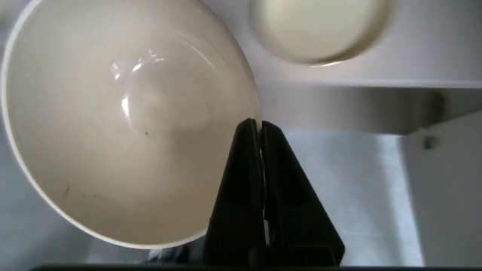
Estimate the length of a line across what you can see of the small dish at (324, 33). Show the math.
Physical size ≈ 12.7 cm
Opposite edges: (255, 33), (380, 33)
Size in pixels = 380 - 255 = 125 px
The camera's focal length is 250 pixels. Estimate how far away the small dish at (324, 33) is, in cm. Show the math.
Depth = focal length × physical size / size in pixels = 250 × 12.7 / 125 = 25.4 cm
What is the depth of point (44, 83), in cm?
15.2
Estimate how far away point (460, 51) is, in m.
0.224
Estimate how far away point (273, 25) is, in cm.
27.2
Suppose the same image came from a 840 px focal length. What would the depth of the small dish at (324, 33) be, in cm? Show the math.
Depth = focal length × physical size / size in pixels = 840 × 12.7 / 125 = 85.3 cm
